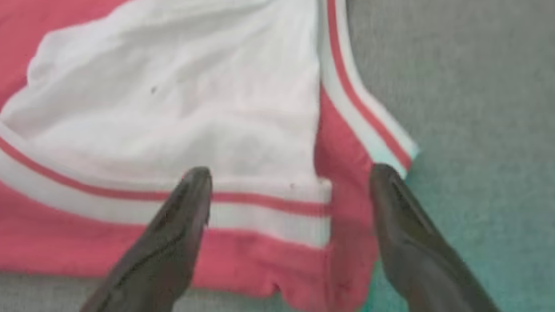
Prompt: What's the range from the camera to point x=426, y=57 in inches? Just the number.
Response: 5.6

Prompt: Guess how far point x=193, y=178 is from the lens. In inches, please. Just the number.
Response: 4.0

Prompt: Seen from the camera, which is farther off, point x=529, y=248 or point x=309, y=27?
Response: point x=309, y=27

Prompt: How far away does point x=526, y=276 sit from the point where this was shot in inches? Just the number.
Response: 4.3

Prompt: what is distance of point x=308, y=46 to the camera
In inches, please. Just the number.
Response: 5.9

